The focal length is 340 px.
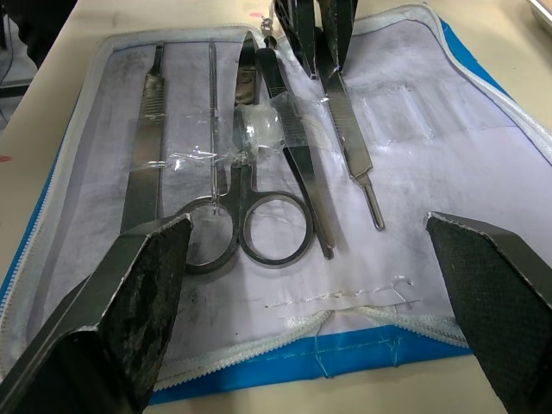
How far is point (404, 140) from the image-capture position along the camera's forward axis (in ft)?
0.40

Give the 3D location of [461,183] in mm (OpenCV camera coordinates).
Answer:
(60, -7, 111)

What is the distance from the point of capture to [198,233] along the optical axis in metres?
0.10

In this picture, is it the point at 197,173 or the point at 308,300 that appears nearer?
the point at 308,300

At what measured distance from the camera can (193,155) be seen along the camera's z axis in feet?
0.40

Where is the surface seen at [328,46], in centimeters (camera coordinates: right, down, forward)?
(2.3, -7.1, 15.2)

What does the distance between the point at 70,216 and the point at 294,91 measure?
0.10m

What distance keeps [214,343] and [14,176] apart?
0.09m

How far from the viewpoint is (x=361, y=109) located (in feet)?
0.44

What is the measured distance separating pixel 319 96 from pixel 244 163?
1.88 inches

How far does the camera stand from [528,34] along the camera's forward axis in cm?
17.9

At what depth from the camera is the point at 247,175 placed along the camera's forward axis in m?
0.12

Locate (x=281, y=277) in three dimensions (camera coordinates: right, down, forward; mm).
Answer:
(1, 20, 96)

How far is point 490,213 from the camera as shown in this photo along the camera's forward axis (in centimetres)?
10.4

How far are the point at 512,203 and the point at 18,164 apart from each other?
0.17 meters

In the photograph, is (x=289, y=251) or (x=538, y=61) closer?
(x=289, y=251)

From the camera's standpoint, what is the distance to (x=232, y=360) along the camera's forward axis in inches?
3.24

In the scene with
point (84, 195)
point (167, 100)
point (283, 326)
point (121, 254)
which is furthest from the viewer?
point (167, 100)

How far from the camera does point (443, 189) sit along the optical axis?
0.11m

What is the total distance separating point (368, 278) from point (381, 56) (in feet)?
0.36

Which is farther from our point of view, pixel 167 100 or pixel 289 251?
pixel 167 100

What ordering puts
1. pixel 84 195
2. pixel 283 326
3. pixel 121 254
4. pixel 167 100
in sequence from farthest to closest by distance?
pixel 167 100 → pixel 84 195 → pixel 283 326 → pixel 121 254

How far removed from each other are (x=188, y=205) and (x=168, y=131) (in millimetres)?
37
